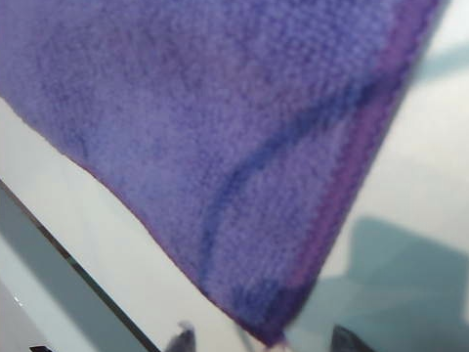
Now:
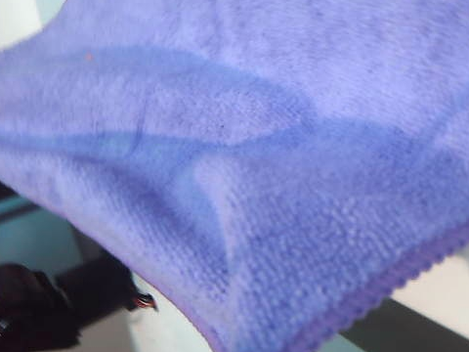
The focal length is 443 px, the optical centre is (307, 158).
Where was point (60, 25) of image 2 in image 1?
out of view
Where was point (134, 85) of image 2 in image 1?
out of view
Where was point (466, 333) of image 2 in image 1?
out of view
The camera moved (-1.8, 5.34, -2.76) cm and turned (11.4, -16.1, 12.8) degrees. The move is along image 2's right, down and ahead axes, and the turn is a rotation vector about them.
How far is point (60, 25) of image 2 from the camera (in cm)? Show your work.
Match in image 1: out of view, so can't triangulate
Depth by eye: about 30.1 cm
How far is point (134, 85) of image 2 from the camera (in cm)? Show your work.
Match in image 1: out of view, so can't triangulate
Depth by eye: about 20.4 cm
